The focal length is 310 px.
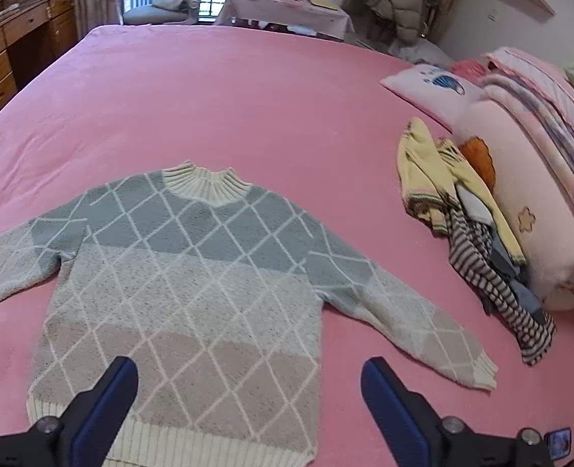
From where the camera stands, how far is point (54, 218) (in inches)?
17.85

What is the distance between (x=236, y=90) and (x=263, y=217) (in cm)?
46.9

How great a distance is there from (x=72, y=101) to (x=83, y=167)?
311mm

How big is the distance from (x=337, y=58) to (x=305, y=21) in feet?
1.712

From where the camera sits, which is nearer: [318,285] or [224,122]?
[318,285]

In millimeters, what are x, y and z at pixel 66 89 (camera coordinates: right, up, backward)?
(-639, 467, -689)

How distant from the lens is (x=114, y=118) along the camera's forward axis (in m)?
0.644

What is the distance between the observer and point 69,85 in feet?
2.303

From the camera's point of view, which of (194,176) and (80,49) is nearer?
(194,176)

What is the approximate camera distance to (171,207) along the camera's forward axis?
522 mm

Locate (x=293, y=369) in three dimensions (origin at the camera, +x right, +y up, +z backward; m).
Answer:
(0.013, -0.189, -0.407)

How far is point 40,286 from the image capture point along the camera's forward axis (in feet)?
1.246

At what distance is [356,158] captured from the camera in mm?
751

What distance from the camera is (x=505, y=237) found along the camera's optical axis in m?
0.625

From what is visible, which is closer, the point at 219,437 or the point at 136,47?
the point at 219,437

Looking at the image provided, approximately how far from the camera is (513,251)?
0.604 meters

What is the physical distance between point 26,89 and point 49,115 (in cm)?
26.7

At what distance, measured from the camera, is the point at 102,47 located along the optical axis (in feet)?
2.965

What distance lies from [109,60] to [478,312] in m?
1.311

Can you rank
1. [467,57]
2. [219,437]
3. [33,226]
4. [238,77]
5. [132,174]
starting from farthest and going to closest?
1. [467,57]
2. [238,77]
3. [132,174]
4. [33,226]
5. [219,437]

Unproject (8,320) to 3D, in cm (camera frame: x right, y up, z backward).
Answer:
(-43.5, -12.2, -32.6)

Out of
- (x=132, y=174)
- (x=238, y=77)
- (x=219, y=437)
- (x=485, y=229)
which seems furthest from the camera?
(x=238, y=77)

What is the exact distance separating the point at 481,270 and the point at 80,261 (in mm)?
784
